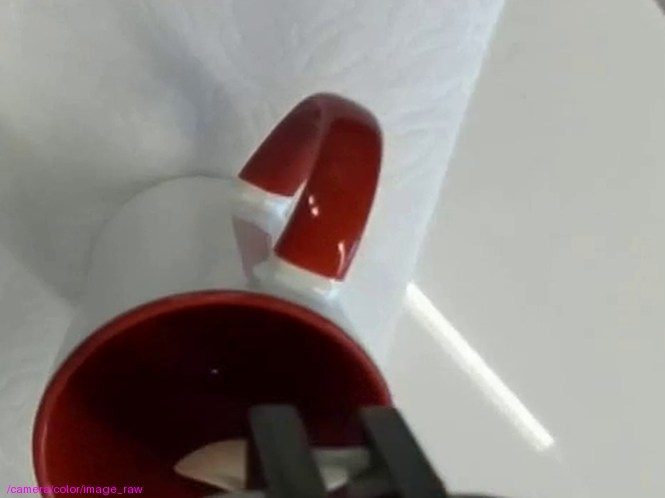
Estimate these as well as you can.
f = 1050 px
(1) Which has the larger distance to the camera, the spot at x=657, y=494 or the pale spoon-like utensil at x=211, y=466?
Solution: spot at x=657, y=494
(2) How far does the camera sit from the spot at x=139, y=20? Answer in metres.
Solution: 0.310
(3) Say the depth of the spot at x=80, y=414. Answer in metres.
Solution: 0.261
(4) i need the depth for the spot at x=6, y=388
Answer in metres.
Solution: 0.349
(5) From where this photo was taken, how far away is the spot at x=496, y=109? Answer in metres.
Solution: 0.340
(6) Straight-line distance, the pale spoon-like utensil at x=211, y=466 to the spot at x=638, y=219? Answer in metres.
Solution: 0.162
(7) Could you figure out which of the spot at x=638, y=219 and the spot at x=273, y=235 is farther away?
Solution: spot at x=638, y=219
